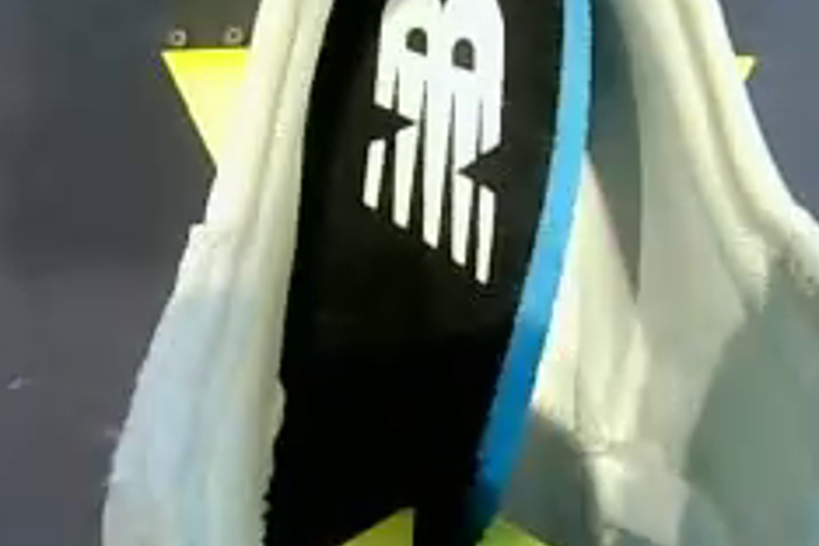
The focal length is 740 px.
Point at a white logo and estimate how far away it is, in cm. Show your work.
Pixel: (442, 78)
Edges: (427, 243), (442, 2)
Apparent size = sqrt((442 - 427)^2 + (243 - 2)^2) = 241 px
True size ≈ 3.7 cm
Distance = focal length * true size / apparent size = 740 * 3.7 / 241 = 11.4 cm
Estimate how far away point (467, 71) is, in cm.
10.6
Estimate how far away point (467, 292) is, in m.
0.10
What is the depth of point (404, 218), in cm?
11.0
